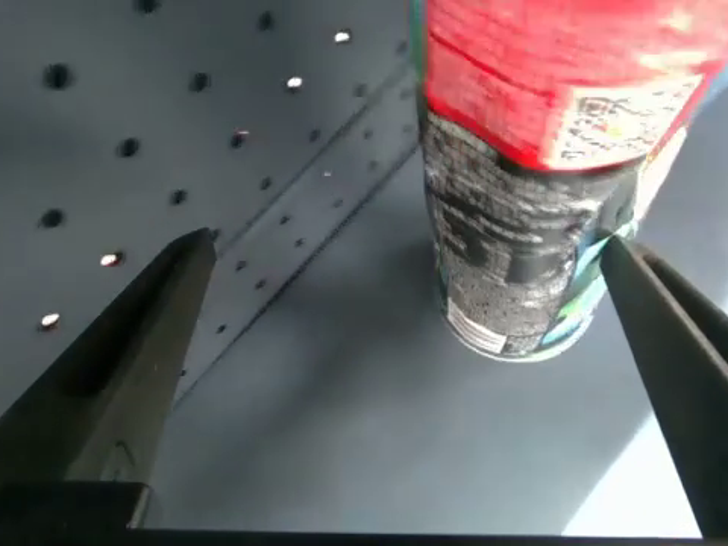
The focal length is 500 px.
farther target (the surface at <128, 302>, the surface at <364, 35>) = surface at <364, 35>
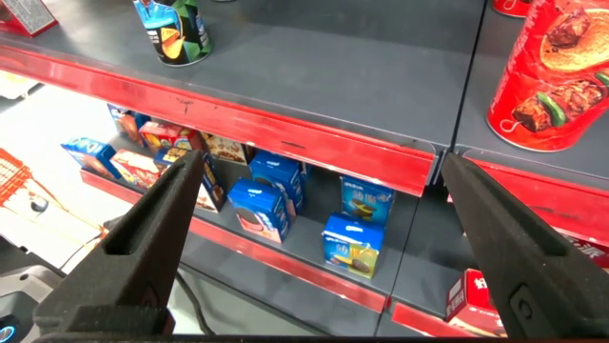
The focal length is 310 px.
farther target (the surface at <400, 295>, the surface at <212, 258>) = surface at <212, 258>
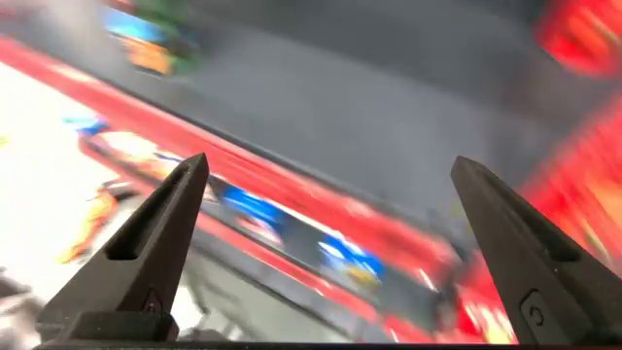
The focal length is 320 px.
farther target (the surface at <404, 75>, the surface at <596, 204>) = surface at <404, 75>
